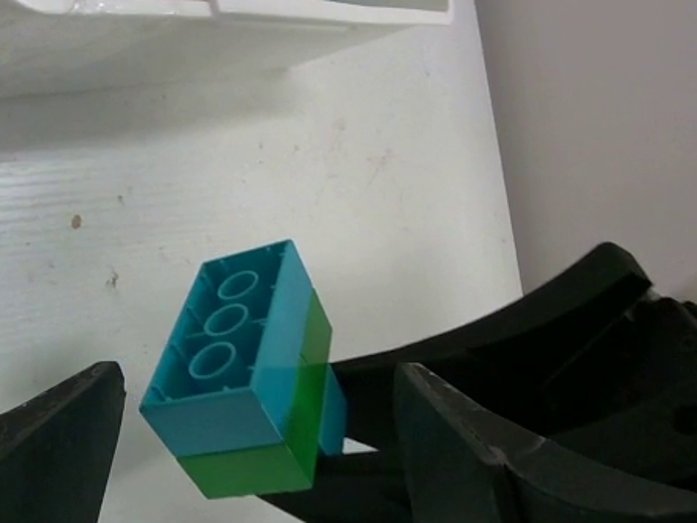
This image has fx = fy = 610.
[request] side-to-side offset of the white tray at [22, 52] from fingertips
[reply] left by 5.9 centimetres
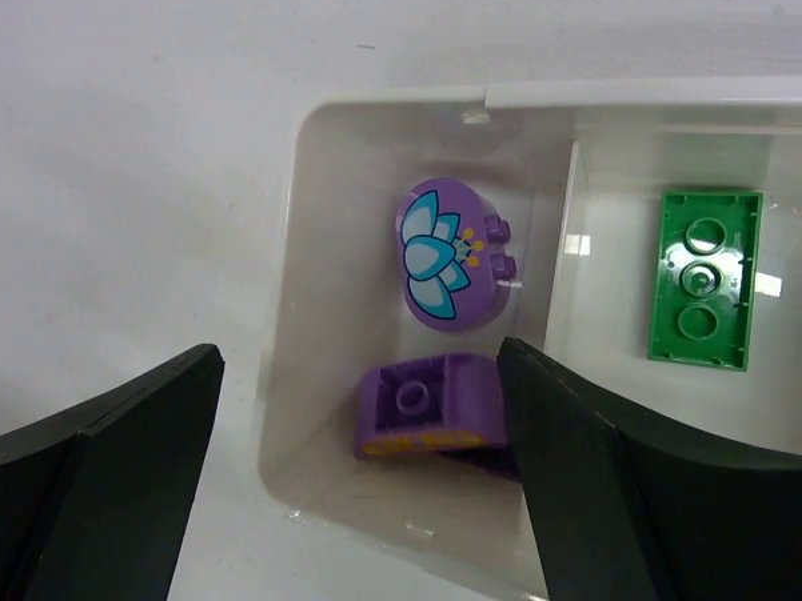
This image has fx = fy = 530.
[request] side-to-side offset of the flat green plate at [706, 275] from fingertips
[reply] right by 12.5 centimetres
